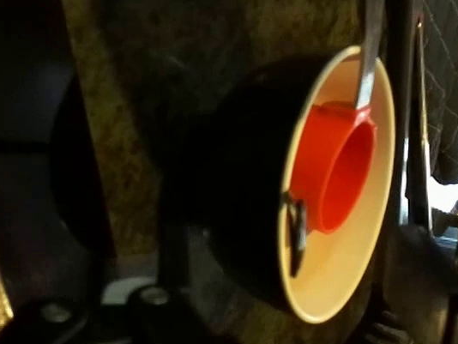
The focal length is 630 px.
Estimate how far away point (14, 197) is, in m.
0.201
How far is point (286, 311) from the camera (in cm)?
24.3
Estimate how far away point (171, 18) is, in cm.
25.0
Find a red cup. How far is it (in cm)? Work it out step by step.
Position in the image: (330, 172)
Edges: (318, 229), (345, 104)
Span in pixels = √((345 − 318)² + (229 − 104)²) = 128 px
Actual span ≈ 5.2 cm
Depth = focal length × actual span / span in pixels = 630 × 5.2 / 128 = 25.6 cm
